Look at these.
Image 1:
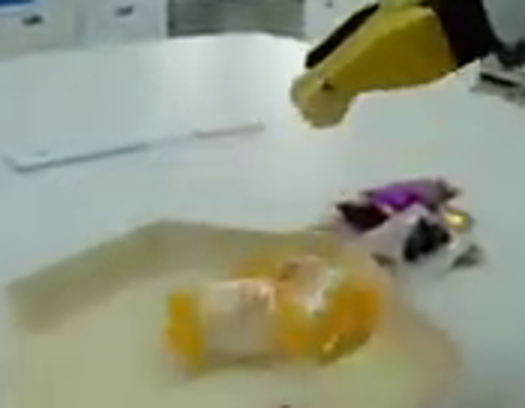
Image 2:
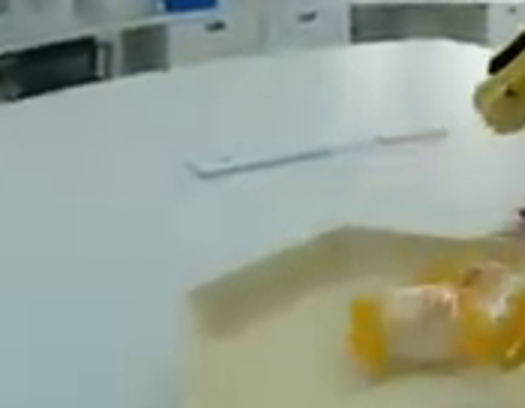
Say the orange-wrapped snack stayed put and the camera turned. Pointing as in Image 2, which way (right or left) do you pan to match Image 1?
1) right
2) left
1)
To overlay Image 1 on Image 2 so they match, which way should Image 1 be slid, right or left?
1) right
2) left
1)
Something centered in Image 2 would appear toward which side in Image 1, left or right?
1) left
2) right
1)
